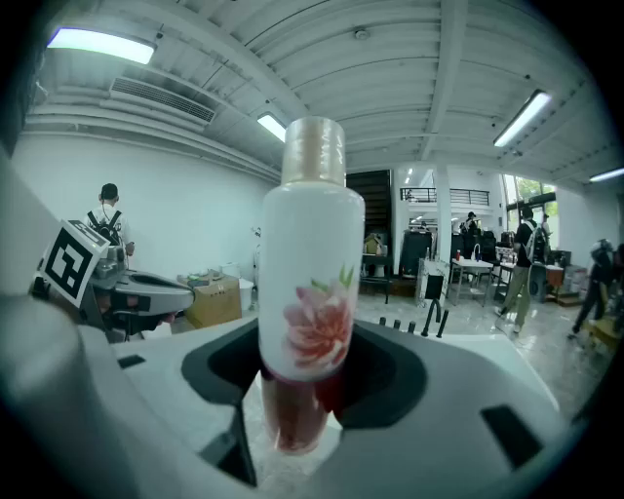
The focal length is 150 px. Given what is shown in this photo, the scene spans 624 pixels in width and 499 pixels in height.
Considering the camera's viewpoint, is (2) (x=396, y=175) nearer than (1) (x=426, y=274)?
No

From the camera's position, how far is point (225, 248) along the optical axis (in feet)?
7.837

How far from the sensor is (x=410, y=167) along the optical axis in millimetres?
2340

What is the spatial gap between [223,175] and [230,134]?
2.305 feet

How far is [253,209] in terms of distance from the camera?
113.46 inches

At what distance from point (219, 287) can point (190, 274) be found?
2.303 feet

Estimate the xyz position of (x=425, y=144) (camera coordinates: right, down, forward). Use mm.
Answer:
(1892, -1678, 1711)

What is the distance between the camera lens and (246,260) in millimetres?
2796

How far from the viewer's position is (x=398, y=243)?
2764mm

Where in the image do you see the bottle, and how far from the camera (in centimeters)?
[312,264], 5.2 centimeters

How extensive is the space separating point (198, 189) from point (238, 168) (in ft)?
2.701

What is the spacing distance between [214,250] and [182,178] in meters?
1.231

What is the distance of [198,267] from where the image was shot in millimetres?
1970

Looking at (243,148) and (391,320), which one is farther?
(243,148)

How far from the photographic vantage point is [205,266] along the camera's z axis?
2.069 m

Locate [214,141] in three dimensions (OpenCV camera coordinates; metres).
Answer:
(-1.338, -1.533, 1.632)

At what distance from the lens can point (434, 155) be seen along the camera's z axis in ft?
6.537

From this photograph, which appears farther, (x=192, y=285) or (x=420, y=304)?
(x=420, y=304)
